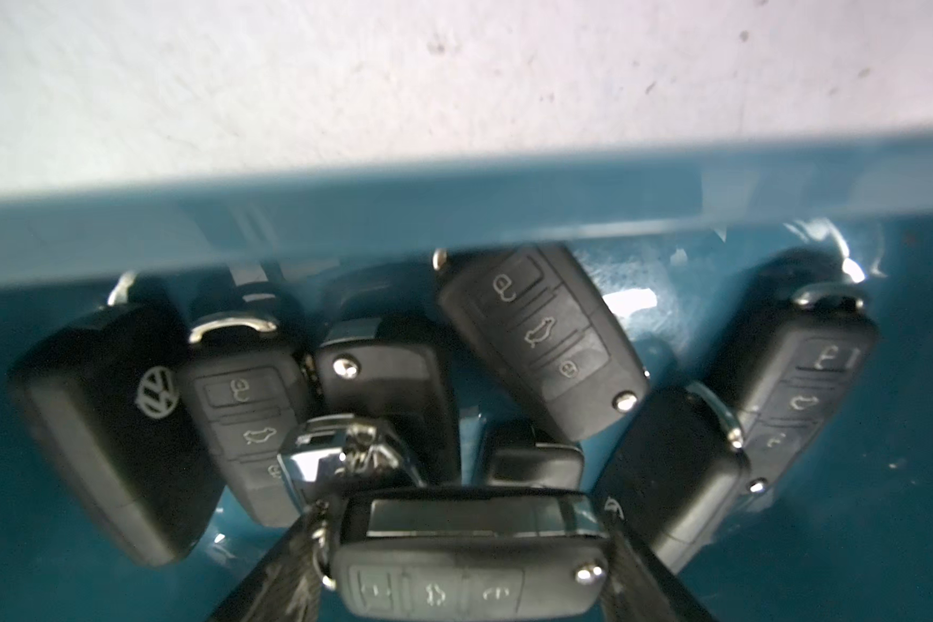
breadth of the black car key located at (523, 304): 29 mm
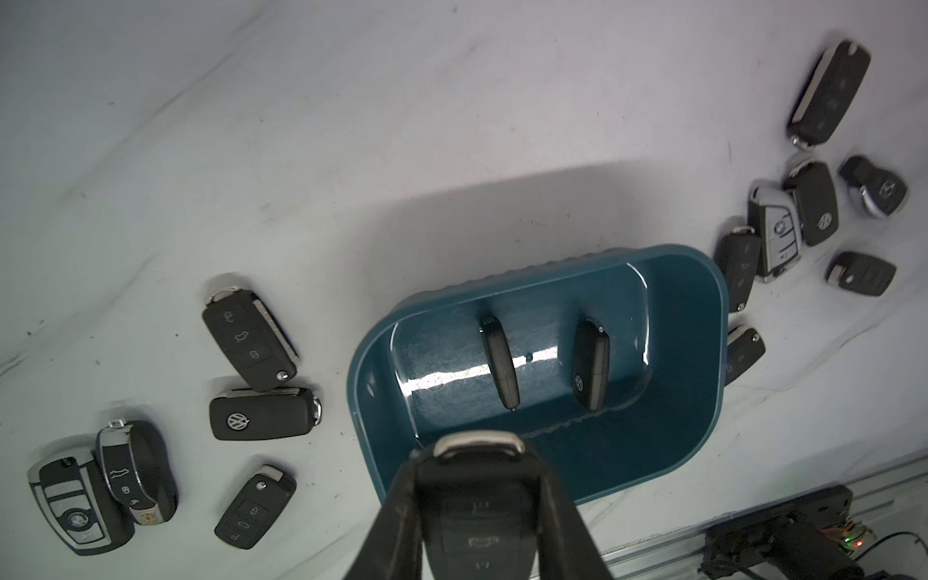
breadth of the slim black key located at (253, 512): 33 mm
